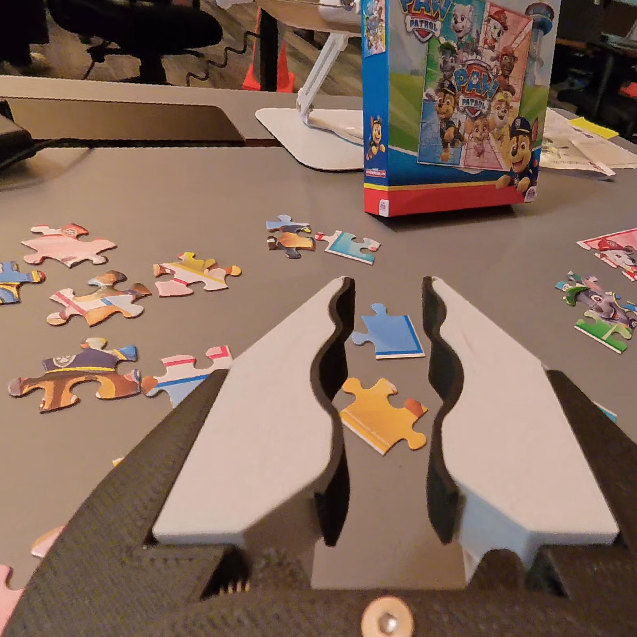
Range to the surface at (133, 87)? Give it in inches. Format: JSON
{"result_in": 21.6}

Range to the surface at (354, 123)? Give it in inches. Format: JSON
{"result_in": 21.2}

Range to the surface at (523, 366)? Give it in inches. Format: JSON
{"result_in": 3.5}

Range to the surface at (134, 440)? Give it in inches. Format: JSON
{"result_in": 8.2}

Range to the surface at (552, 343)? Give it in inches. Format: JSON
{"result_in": 11.0}

